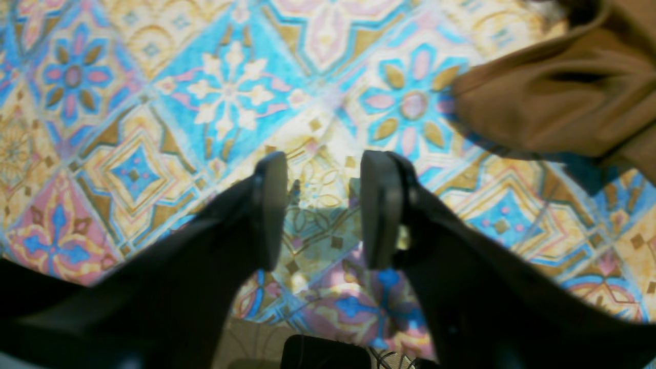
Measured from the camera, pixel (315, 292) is 18.1cm away.
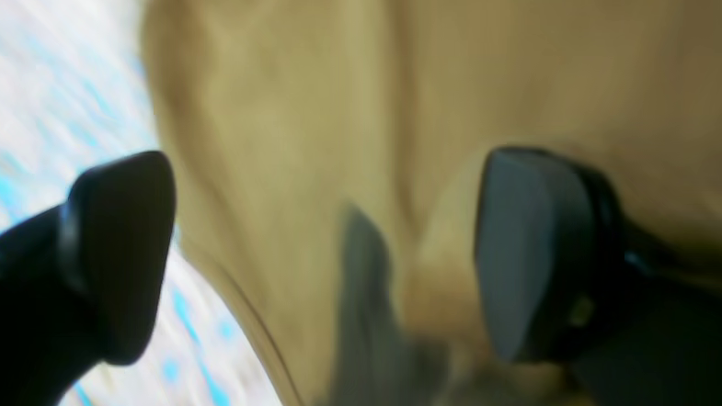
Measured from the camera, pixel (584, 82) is 16.9cm away.
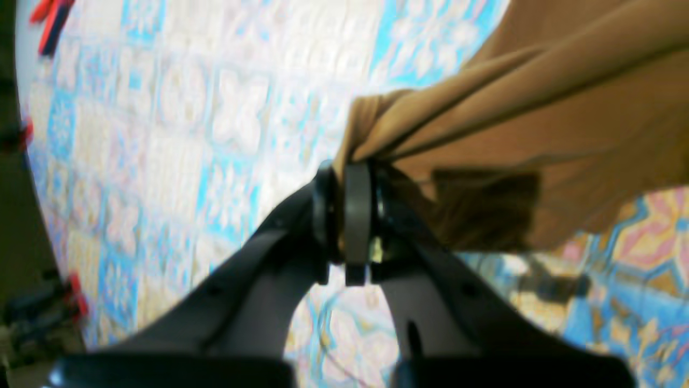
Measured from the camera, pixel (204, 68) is 33.5cm away.
